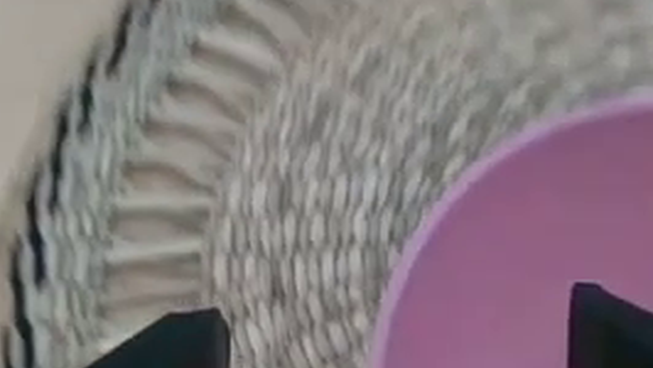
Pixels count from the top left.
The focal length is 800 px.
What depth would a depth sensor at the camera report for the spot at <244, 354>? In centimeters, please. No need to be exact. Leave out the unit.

23

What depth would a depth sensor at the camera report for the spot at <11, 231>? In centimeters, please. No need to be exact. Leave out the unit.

25

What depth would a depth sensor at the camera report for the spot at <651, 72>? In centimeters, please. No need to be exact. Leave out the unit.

27

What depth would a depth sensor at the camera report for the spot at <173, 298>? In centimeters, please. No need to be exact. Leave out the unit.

24

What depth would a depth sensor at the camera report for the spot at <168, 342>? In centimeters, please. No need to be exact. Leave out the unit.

9

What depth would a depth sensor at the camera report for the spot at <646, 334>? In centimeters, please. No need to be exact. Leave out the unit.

9

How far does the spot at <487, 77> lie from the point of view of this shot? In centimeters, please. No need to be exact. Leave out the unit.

27

